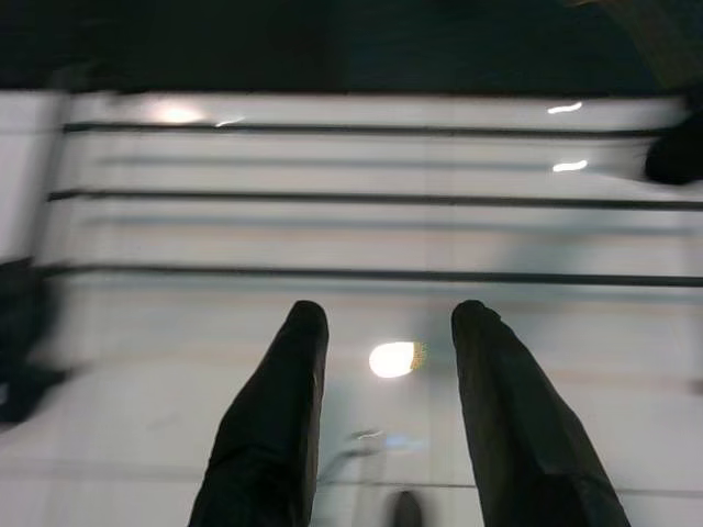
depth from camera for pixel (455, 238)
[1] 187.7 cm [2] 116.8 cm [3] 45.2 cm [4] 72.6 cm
4
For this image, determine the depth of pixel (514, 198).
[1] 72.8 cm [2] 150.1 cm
1
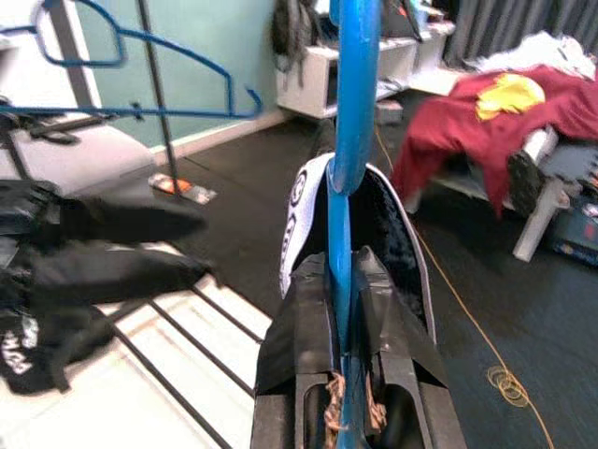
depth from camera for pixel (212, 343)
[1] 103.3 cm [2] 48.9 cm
1
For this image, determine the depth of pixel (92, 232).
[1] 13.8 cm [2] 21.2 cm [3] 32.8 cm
2
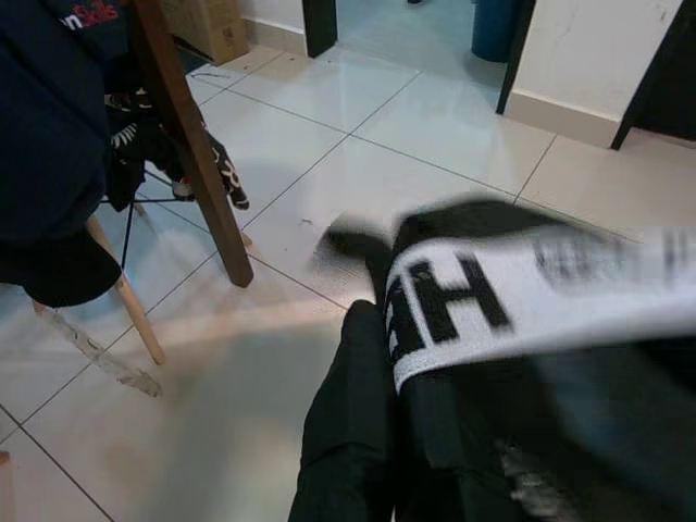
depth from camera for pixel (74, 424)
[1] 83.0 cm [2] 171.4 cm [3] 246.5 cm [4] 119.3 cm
1
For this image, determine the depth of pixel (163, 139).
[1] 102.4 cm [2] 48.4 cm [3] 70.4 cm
3
